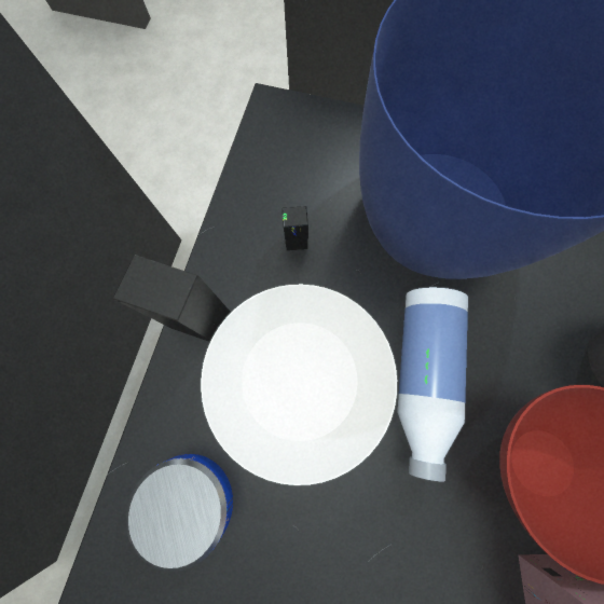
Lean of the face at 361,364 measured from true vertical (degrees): 42 deg
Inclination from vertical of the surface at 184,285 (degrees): 89 deg
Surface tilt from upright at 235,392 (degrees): 42 deg
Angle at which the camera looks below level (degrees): 75 deg
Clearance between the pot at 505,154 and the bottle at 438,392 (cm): 1.2 cm
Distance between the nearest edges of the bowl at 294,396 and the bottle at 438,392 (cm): 1.0 cm
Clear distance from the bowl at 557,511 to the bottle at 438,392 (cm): 3.0 cm
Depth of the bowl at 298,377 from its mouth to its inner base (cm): 3.6 cm
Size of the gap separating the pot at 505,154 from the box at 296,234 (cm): 5.4 cm
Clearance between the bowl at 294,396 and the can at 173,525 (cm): 2.6 cm
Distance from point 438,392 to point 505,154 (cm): 27.4 cm
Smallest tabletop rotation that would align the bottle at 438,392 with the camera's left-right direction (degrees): 82 deg
